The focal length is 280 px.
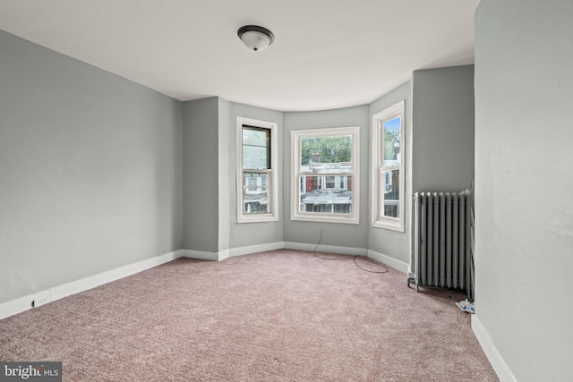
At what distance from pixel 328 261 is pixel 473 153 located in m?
2.38

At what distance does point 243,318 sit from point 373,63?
291 cm

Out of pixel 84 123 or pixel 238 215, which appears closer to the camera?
pixel 84 123

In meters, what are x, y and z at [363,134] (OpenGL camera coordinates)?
(1.28, 0.93, -4.62)

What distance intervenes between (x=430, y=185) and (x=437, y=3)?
6.07 feet

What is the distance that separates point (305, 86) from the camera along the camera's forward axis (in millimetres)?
3736

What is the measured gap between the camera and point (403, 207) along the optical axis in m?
3.75

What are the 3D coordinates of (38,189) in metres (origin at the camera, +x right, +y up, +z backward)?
(-2.38, 0.02, -2.67)

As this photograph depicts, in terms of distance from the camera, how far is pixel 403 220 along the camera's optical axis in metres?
3.75

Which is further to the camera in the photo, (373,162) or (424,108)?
(373,162)

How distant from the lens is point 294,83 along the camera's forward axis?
143 inches

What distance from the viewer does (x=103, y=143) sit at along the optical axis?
3287mm

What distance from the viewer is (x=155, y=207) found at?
4.02 metres

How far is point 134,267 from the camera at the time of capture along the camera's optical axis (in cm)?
367

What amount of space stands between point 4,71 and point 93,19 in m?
0.99

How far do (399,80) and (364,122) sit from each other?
1.11 metres

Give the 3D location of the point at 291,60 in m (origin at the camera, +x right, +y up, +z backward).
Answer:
(0.05, 1.39, -2.97)

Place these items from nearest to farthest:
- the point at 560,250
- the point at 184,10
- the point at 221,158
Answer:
the point at 560,250, the point at 184,10, the point at 221,158

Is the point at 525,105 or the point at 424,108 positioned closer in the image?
the point at 525,105

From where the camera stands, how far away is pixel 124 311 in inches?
100

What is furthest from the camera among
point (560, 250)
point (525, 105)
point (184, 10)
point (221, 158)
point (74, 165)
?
point (221, 158)

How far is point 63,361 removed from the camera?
1804 millimetres

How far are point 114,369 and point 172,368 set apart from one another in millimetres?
359
